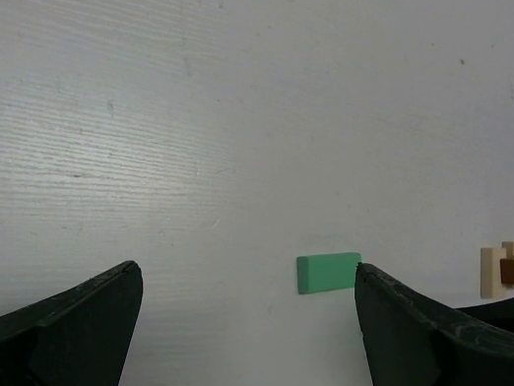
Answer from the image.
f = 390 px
(1) If a tool sweeps the light tan block near (491, 289) rightward in the camera image, does the light tan block near (491, 289) get closer to the green block near (323, 273)?
Solution: no
(2) Keeping the green block near (323, 273) visible while masking the light tan block near (491, 289), from which side of the image should a card slide in: left or right?
Solution: right
